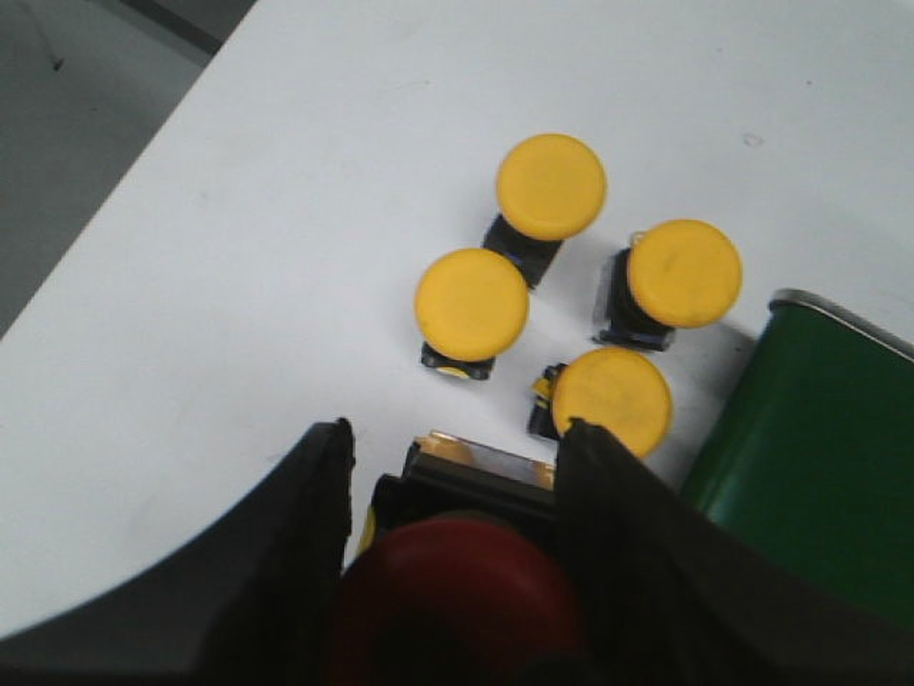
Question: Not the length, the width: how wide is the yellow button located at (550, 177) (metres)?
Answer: 0.037 m

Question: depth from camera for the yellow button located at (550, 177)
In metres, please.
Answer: 0.238 m

